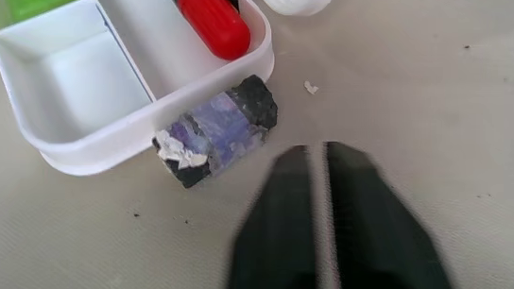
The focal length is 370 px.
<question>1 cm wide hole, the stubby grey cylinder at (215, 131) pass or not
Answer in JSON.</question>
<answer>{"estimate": false}</answer>
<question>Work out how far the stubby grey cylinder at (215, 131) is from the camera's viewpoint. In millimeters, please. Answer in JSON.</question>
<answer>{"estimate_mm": 107}</answer>
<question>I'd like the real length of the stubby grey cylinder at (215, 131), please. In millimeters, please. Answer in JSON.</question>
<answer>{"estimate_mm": 37}</answer>
